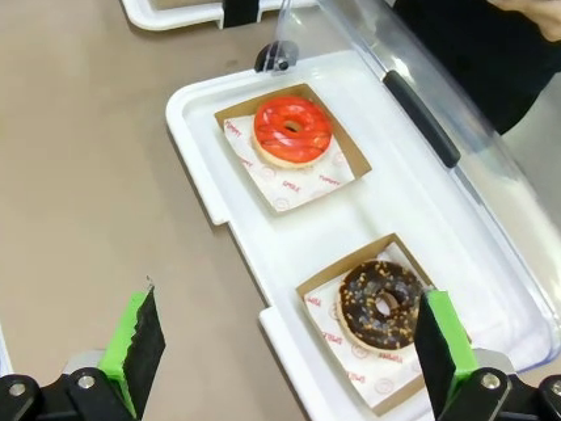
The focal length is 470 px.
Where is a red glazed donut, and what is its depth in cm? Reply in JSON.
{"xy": [294, 133], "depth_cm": 52.9}
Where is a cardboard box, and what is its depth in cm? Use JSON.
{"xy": [392, 244], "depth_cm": 47.7}
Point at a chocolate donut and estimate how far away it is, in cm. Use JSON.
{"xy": [384, 283], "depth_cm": 44.7}
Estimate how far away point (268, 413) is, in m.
0.396
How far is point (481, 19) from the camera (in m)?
0.689
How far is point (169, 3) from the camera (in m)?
0.639
